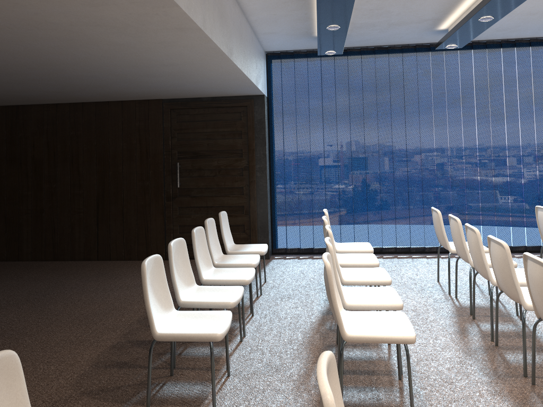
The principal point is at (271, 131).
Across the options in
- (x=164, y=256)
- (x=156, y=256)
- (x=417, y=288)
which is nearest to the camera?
(x=156, y=256)

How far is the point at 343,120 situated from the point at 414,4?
2.39 m

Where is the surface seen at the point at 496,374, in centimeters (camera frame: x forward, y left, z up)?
(321, -155, -168)

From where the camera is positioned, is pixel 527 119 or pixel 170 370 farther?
pixel 527 119

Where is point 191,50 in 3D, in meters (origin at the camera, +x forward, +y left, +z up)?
(3.93, 0.67, 0.69)

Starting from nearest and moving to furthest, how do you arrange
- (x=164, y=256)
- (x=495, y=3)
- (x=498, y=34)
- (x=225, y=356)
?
(x=225, y=356) → (x=495, y=3) → (x=498, y=34) → (x=164, y=256)

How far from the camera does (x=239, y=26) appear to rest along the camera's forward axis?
4.92 m

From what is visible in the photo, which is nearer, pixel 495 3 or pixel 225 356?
pixel 225 356

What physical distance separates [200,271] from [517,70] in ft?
18.0

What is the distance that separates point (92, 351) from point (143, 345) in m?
0.40

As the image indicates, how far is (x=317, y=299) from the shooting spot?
495cm

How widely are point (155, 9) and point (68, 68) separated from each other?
2.17m

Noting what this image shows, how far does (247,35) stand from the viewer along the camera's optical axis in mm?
5471

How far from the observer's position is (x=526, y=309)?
3221mm

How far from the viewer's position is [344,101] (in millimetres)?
7108

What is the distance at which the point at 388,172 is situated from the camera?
6.99 m

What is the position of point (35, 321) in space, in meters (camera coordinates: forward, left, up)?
(4.54, 2.31, -1.85)

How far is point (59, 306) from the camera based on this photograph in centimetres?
498

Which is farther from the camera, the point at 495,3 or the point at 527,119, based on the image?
the point at 527,119

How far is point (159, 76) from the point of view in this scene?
16.8 ft

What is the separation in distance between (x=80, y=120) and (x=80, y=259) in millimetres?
2157

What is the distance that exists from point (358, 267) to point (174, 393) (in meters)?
2.13

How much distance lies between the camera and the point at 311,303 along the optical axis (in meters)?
4.82
